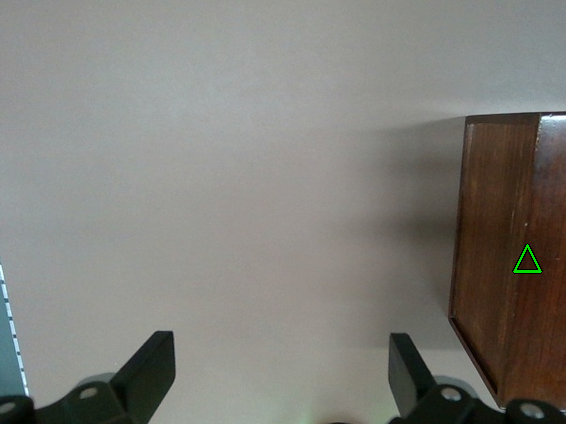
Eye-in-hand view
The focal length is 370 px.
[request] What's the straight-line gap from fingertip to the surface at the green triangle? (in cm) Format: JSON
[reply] {"answer_cm": 33.6}
